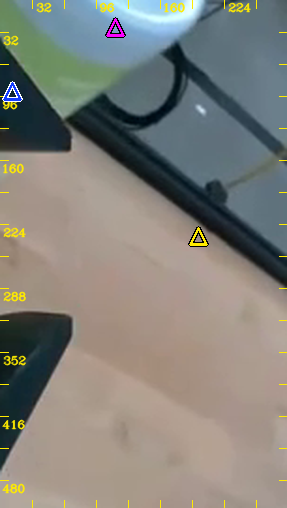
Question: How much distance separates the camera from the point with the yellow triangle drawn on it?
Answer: about 0.554 m

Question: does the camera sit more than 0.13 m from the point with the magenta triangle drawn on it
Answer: yes

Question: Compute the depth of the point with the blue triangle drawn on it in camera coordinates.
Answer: about 0.078 m

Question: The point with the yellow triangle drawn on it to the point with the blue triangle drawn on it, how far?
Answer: about 0.480 m

